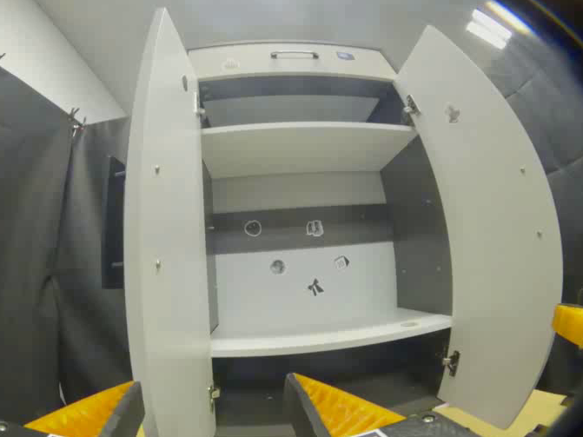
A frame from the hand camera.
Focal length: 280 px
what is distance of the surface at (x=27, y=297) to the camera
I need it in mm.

588 mm

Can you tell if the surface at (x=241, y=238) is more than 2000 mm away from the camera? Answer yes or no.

No

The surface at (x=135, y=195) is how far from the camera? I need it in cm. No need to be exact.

20 cm

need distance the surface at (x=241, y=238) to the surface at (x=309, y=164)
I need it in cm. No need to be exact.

30 cm

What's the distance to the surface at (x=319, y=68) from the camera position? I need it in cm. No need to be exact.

62 cm

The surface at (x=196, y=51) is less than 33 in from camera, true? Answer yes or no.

Yes

